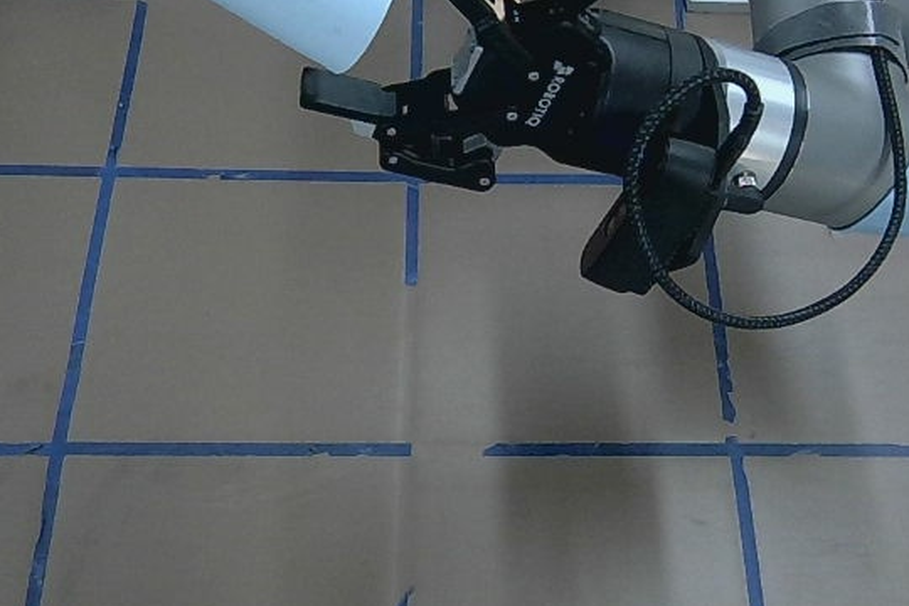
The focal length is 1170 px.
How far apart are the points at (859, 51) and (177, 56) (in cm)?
64.4
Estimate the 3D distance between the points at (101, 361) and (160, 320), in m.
0.053
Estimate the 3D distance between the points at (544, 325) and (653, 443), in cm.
12.4
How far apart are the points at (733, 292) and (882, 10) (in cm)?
36.0
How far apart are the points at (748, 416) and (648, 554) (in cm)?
13.2
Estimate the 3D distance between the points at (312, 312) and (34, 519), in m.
0.245
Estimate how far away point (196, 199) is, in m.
0.948
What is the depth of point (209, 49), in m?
1.029
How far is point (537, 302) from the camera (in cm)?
91.8
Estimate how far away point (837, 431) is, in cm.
87.5
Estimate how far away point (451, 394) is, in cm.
87.2
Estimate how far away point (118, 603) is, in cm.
79.1
